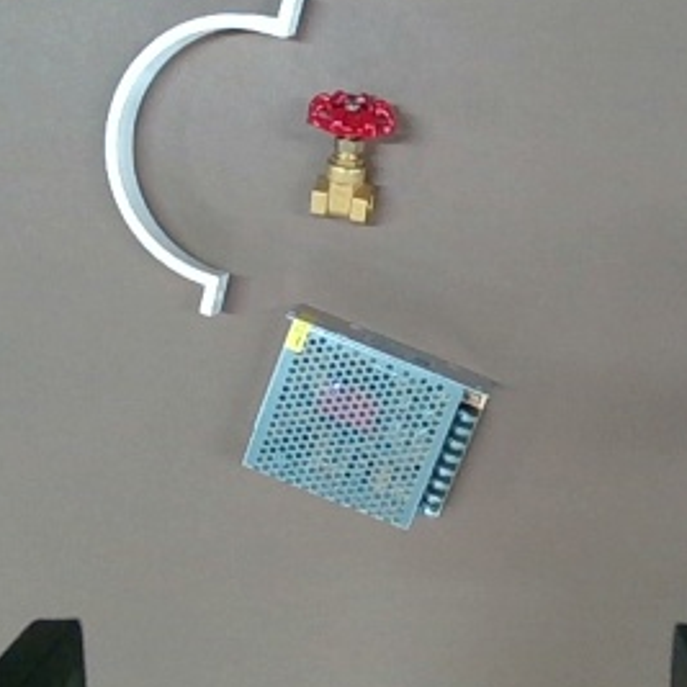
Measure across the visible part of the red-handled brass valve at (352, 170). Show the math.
True size ≈ 7.3 cm
Endpoints: (352, 93), (352, 219)
Size in pixels = 219 - 93 = 126 px
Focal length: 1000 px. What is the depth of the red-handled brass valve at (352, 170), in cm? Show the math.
Depth = focal length · true size / size in pixels = 1000 · 7.3 / 126 = 57.9 cm
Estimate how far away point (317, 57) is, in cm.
59.7
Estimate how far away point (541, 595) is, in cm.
64.5
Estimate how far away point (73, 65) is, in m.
0.610
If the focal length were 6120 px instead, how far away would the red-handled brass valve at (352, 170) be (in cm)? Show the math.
Depth = focal length · true size / size in pixels = 6120 · 7.3 / 126 = 354.6 cm
